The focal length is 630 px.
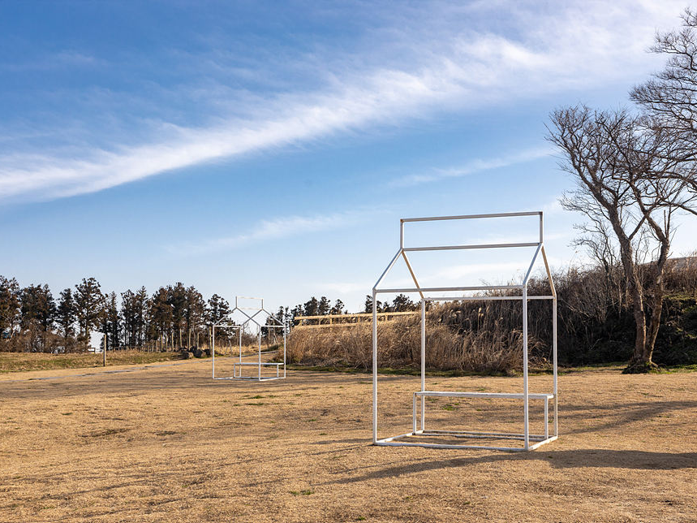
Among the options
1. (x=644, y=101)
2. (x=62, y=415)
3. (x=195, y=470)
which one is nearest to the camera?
(x=195, y=470)

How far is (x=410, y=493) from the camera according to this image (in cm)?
522

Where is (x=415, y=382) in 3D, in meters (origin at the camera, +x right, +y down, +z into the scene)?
(1.69, 3.07, 16.11)

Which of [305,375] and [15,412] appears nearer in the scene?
[15,412]

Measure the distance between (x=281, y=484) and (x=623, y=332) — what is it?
784 inches

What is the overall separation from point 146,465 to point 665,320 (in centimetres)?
2053

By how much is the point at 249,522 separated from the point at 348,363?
56.5ft

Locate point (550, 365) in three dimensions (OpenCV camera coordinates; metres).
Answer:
(6.34, 3.28, 19.93)

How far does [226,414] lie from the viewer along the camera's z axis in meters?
11.1

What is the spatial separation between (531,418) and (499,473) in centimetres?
511

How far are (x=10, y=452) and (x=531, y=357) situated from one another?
1523 cm

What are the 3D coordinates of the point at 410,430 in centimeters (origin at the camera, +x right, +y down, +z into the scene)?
(87, 240, 896)

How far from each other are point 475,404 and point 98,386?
32.5 ft

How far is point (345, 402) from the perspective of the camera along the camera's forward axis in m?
12.3

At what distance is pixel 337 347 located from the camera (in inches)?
898

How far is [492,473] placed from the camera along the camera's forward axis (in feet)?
19.0

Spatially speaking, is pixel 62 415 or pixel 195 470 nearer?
pixel 195 470

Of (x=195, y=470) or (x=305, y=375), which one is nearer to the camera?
(x=195, y=470)

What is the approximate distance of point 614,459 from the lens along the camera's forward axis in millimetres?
6356

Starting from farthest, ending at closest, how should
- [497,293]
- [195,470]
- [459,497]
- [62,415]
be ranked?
1. [497,293]
2. [62,415]
3. [195,470]
4. [459,497]

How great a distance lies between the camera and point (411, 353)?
20946 mm

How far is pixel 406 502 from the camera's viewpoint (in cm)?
497

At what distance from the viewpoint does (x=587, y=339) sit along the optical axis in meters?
22.8
